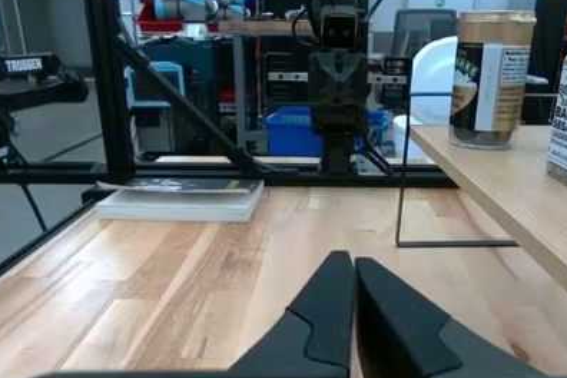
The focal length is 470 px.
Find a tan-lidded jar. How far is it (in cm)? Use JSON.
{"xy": [494, 32], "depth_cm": 36.4}
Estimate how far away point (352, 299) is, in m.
0.080
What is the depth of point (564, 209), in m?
0.264
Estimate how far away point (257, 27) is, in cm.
251.2
